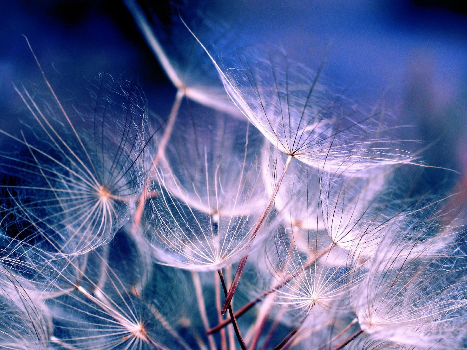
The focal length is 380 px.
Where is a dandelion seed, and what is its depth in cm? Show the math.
Location: (72, 172)
Endpoints: (3, 249), (139, 92)
Size in the image = sqrt((139 - 3)**2 + (249 - 92)**2) = 208 px
Actual size ~ 2.9 cm
Depth = focal length * actual size / size in the image = 380 * 2.9 / 208 = 5.3 cm
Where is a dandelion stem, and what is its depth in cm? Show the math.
Location: (253, 238)
Endpoints: (221, 313), (290, 155)
Size in the image = sqrt((290 - 221)**2 + (313 - 155)**2) = 172 px
Actual size ~ 1.9 cm
Depth = focal length * actual size / size in the image = 380 * 1.9 / 172 = 4.2 cm
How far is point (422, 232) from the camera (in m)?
0.049
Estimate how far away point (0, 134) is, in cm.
5.9
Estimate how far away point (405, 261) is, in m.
0.047
